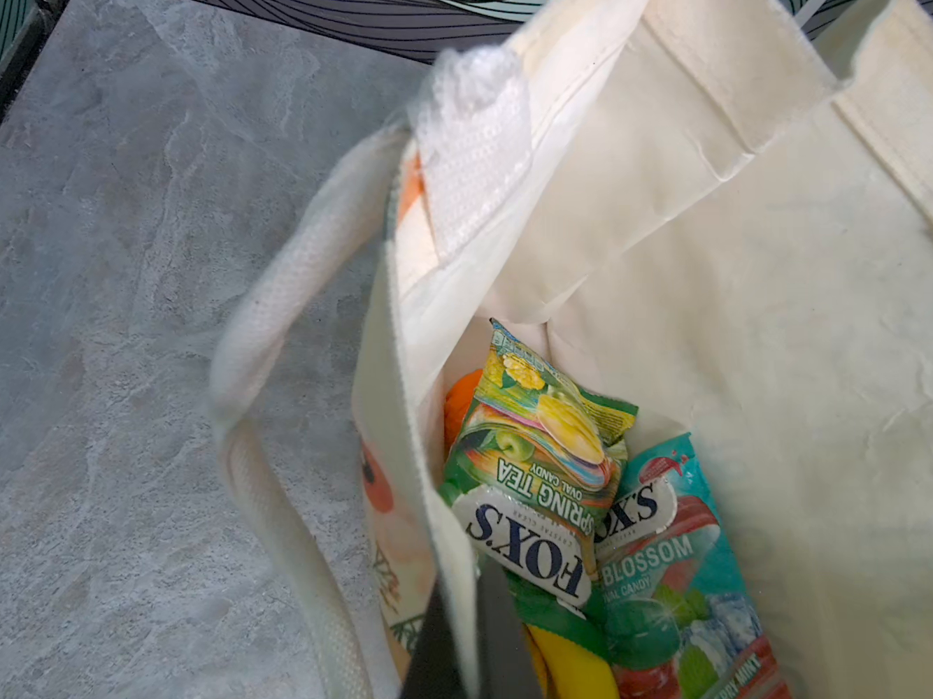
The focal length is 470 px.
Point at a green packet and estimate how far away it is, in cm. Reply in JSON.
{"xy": [536, 461], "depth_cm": 27.4}
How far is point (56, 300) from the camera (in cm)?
32.8
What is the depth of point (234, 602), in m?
0.29
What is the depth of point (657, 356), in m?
0.28
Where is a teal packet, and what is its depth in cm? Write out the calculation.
Location: (690, 651)
Edges: (604, 630), (742, 576)
Size in pixels = sqrt((742 - 604)^2 + (630 - 576)^2) = 148 px
Actual size: about 7.8 cm
Depth = focal length * actual size / size in pixels = 470 * 7.8 / 148 = 24.8 cm
